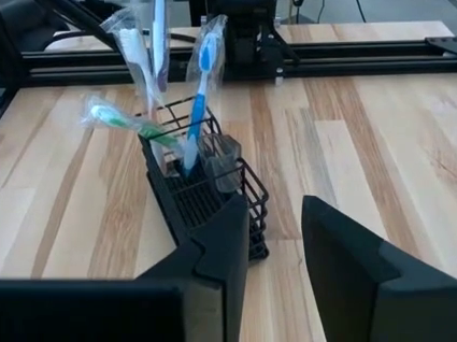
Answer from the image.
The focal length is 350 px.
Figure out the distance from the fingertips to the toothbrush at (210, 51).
20.1 centimetres.
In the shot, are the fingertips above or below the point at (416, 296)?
Above.
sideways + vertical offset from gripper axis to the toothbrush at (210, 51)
3.7 centimetres left / 3.1 centimetres up.
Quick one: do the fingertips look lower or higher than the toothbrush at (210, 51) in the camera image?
Lower.
